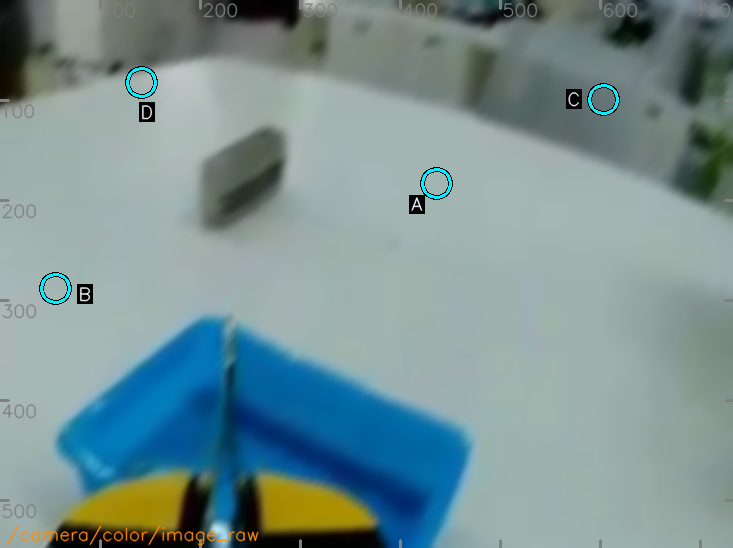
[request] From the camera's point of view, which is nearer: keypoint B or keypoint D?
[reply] keypoint B
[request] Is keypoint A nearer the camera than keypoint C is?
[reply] yes
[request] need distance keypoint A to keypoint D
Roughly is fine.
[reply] 60 centimeters
